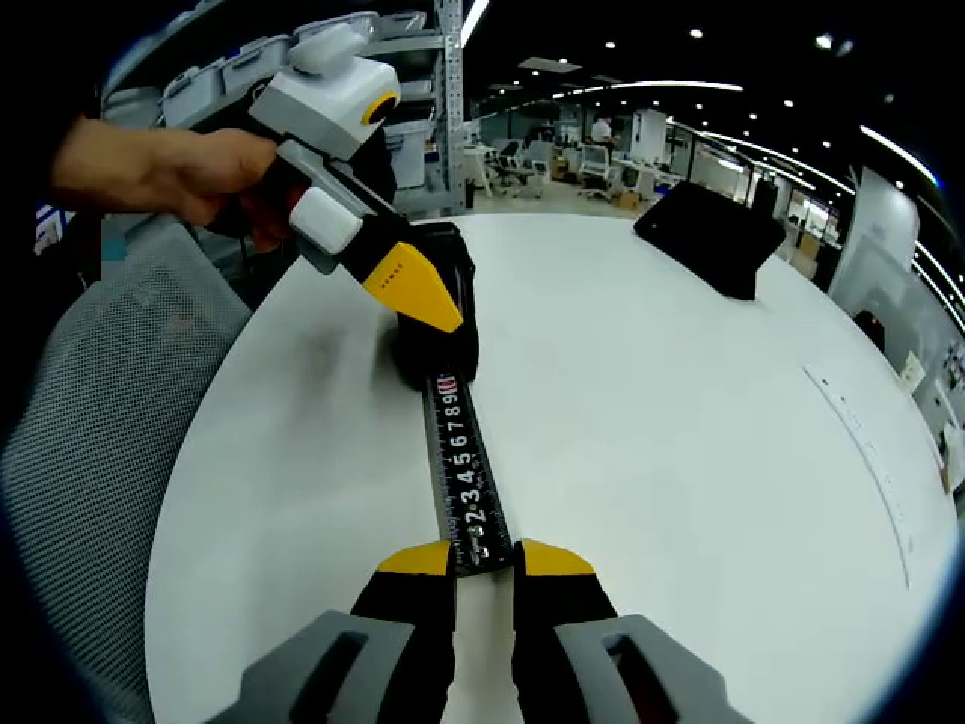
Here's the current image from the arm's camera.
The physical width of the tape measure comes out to 0.9 inches.
